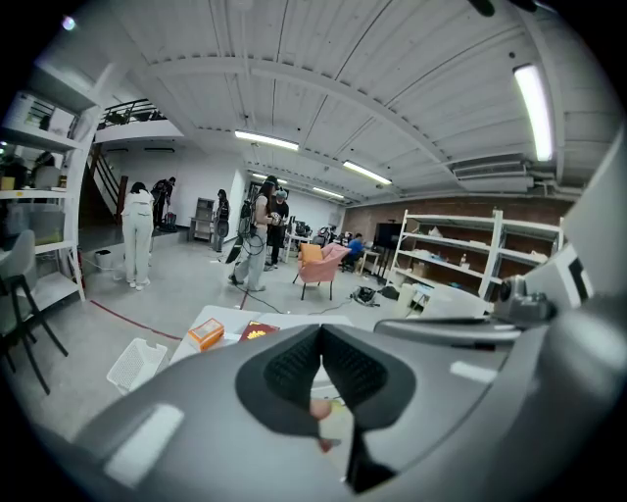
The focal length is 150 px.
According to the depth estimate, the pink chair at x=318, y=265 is 2.1 m from the camera.
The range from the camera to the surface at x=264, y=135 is 2.1 m.
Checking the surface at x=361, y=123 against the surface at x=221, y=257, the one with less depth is the surface at x=361, y=123.
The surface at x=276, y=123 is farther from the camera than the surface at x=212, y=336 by 1.7 m.
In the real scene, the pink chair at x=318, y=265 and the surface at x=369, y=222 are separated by 4.0 m, point to point.
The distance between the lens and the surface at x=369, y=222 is 5.3 m.
